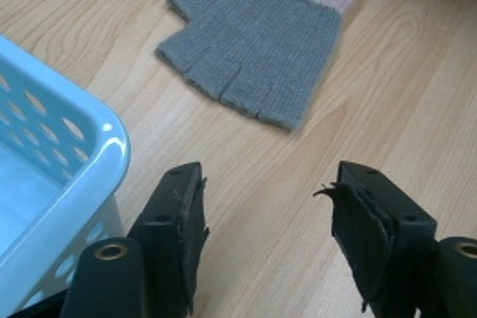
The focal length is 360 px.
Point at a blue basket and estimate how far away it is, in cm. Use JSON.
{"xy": [12, 151], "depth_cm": 17.1}
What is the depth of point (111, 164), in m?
0.092
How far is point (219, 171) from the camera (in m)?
0.191
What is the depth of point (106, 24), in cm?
21.8
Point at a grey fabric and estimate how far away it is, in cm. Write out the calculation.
Position in the image: (249, 52)
Edge pixels: (188, 26), (321, 73)
Apparent size = sqrt((321 - 188)**2 + (73 - 26)**2) = 141 px
Physical size ~ 8.7 cm
Depth = focal length * physical size / apparent size = 360 * 8.7 / 141 = 22.2 cm
